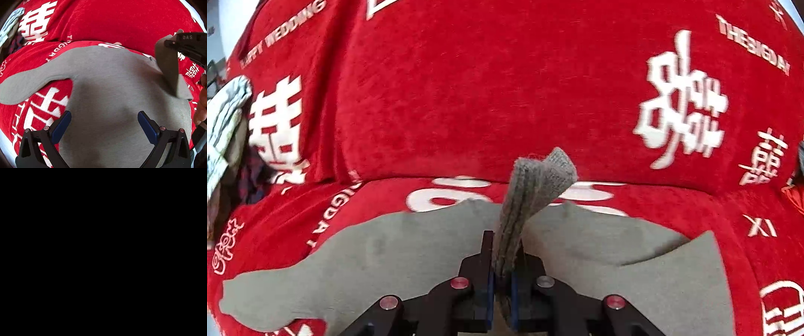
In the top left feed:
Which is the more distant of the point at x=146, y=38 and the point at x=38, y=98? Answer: The point at x=146, y=38.
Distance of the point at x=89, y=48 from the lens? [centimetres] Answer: About 24.6 centimetres.
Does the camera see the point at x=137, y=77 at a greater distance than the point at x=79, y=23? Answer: No.
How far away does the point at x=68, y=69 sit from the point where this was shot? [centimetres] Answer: About 16.7 centimetres.
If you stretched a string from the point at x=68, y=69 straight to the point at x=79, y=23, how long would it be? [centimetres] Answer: About 26.4 centimetres.
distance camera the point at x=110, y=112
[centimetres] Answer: About 13.6 centimetres.
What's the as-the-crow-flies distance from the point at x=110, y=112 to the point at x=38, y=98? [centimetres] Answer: About 15.6 centimetres.
